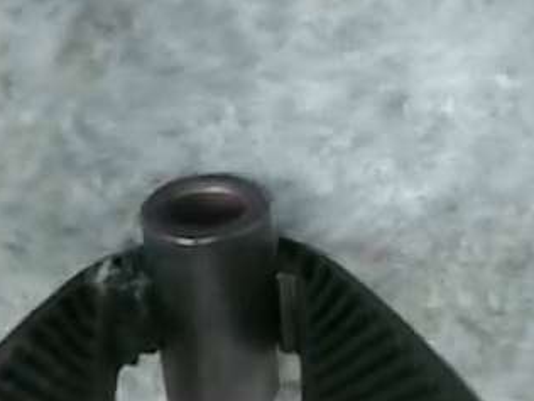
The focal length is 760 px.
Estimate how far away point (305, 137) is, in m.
0.110
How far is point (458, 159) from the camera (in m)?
0.113
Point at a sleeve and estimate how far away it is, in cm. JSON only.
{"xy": [210, 327], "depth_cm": 10.8}
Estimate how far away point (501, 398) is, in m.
0.132
